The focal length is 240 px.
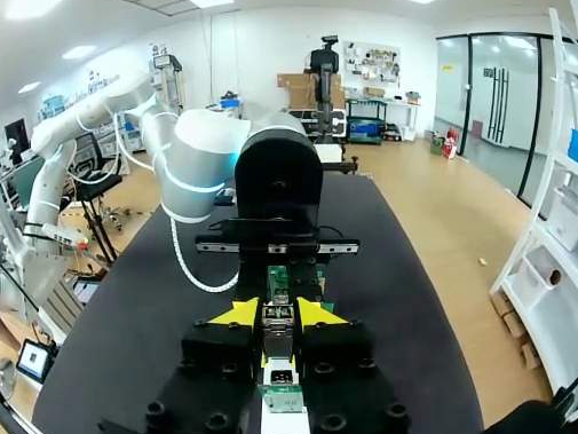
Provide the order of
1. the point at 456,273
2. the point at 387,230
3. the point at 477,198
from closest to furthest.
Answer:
the point at 387,230
the point at 456,273
the point at 477,198

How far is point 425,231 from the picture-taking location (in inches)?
67.09

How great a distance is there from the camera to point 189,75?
3422mm

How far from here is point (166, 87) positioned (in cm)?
325.8

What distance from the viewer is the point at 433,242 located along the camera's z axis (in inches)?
62.67

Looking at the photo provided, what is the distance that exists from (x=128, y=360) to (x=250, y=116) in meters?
4.099

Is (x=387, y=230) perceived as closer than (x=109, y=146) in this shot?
Yes

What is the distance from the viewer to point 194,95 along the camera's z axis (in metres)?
3.621

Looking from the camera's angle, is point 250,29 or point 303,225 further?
point 250,29

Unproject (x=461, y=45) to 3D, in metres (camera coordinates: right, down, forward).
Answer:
(3.074, -3.023, 2.605)

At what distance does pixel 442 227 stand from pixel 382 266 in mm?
1707

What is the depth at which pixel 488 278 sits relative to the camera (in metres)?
1.202

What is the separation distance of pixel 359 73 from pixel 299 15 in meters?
1.477

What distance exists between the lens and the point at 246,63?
339.3 centimetres

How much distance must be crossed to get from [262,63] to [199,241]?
162.46 inches

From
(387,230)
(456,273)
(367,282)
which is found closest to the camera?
(367,282)

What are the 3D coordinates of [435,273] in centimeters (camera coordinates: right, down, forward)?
(95.2, 36.8, 133.8)

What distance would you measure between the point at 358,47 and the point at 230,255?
430.0 cm

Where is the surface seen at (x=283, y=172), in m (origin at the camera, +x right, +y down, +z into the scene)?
(-0.004, -0.033, 0.178)

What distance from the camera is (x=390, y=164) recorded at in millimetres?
2925

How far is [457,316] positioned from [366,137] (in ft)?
10.649

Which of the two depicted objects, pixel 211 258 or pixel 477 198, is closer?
pixel 211 258

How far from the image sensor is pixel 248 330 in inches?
3.23
